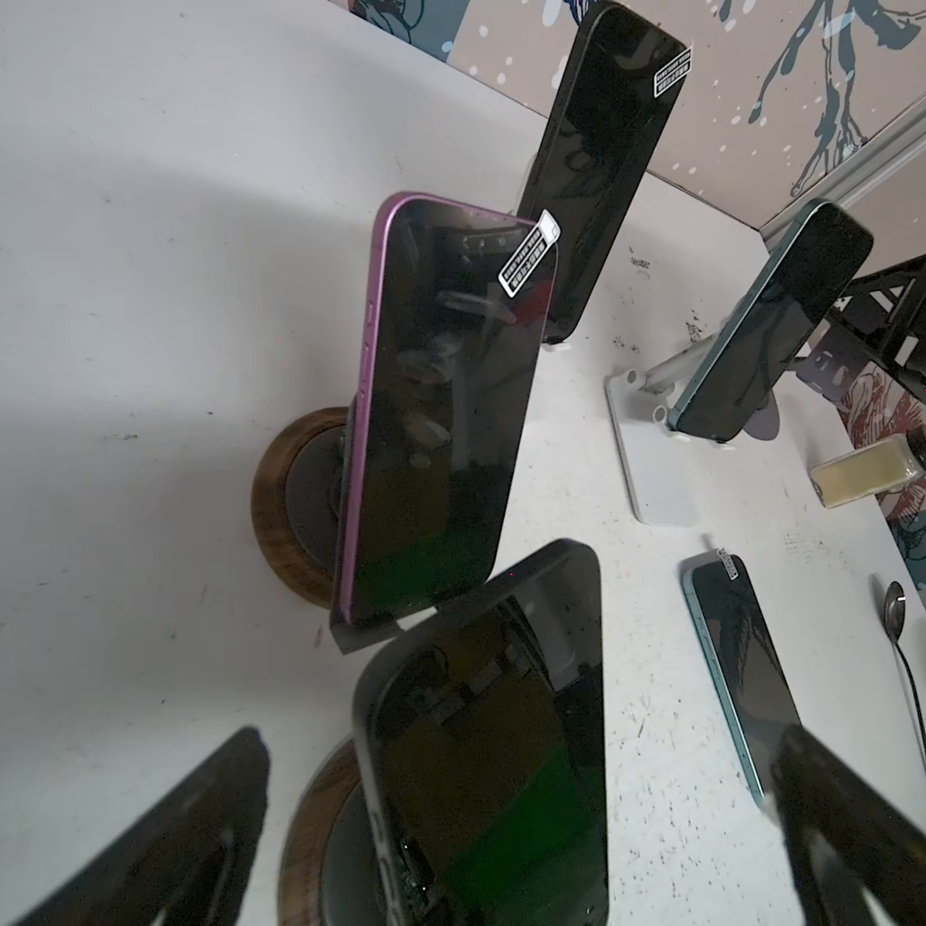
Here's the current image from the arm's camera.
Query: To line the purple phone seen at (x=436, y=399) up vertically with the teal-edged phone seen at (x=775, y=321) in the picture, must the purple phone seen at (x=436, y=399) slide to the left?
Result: no
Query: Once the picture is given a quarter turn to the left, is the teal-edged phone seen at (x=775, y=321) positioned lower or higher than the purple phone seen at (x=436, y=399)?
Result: higher
